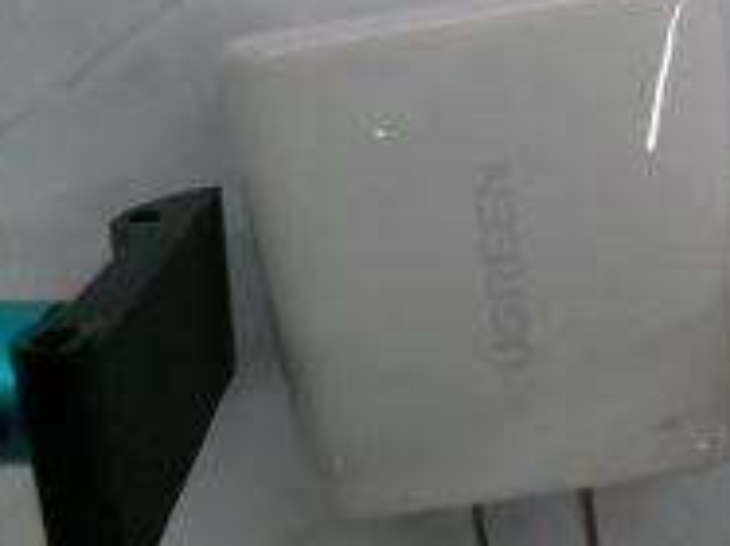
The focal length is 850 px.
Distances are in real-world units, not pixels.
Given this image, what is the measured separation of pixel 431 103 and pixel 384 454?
0.034 metres

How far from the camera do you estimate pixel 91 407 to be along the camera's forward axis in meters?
0.067

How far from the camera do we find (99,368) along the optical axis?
6.7cm

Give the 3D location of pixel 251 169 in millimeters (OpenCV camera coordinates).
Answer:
(-10, -10, 78)

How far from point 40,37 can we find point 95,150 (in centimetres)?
1.4

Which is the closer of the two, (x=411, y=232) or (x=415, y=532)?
(x=411, y=232)

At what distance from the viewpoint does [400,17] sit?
0.243 ft

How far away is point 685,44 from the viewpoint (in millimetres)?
72

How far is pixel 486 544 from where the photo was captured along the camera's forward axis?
115 mm

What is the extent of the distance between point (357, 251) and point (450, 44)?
0.020 metres

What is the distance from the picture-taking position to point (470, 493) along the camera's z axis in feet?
0.277

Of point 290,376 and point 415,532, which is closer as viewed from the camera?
point 290,376

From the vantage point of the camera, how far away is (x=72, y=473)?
6.9 cm

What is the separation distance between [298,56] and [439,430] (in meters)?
0.038

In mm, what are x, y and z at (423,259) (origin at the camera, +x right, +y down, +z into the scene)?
(6, -1, 78)

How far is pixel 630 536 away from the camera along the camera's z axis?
0.383 ft

